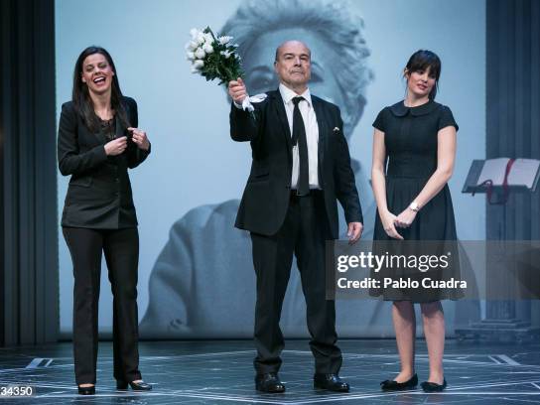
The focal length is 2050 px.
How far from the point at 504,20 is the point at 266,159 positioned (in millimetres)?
5972

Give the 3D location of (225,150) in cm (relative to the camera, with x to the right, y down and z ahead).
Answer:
(-31, -36, 1427)

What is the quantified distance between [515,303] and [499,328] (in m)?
0.54

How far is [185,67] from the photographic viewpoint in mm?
14196

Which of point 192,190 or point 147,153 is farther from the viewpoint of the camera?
point 192,190

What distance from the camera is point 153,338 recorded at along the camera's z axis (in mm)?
14219

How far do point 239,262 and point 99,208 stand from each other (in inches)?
234

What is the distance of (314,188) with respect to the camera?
8562 millimetres

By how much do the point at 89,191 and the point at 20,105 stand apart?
558 centimetres

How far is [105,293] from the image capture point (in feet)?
46.7

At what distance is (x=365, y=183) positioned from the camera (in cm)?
1419

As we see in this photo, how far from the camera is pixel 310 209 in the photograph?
855 cm

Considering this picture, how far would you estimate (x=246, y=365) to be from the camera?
1090cm

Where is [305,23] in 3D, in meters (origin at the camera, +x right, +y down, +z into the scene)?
(0.24, -1.24, 14.22)

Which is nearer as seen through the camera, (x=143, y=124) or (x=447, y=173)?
(x=447, y=173)

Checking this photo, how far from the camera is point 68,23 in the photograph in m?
14.1

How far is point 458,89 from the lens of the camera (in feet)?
46.7

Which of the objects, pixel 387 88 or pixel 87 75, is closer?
pixel 87 75

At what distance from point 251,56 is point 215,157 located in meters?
0.74

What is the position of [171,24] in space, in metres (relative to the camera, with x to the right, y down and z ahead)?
(-0.68, -1.23, 14.17)

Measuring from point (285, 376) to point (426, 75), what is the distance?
1.99m
